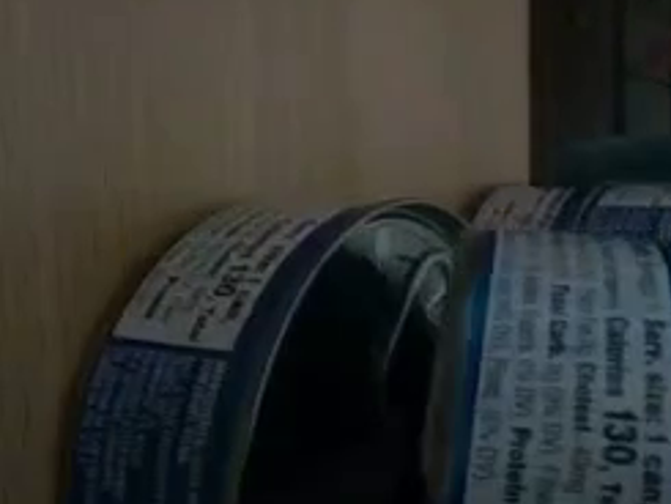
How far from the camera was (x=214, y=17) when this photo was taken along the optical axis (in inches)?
6.15

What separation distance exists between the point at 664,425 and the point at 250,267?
0.07 meters

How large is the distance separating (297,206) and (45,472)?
68 mm

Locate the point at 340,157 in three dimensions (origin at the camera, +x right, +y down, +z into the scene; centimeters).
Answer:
(0.2, -1.9, 18.8)

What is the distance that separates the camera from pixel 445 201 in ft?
0.74

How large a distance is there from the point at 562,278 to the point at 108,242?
0.07 meters

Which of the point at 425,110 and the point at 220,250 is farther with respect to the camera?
the point at 425,110

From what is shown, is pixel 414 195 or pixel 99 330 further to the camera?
pixel 414 195

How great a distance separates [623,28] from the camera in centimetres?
246.5

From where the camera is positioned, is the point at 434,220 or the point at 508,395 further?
the point at 434,220

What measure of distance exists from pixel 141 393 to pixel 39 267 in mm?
21

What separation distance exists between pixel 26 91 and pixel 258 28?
50 millimetres

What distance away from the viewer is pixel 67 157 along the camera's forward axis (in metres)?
0.13

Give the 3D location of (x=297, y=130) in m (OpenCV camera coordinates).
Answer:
(-0.006, -0.023, 0.176)

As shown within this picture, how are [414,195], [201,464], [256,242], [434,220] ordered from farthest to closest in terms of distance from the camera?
[414,195] → [434,220] → [256,242] → [201,464]

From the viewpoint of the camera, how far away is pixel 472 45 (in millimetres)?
235

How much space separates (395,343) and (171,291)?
0.04m

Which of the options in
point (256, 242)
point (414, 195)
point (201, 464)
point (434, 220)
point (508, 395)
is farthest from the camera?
point (414, 195)

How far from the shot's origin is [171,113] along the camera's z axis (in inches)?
5.84

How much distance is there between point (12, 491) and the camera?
128 mm

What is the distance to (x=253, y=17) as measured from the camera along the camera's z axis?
16.4cm

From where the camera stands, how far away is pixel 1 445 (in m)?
0.13

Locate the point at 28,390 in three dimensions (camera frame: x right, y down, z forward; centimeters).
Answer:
(-4.0, 1.9, 12.9)
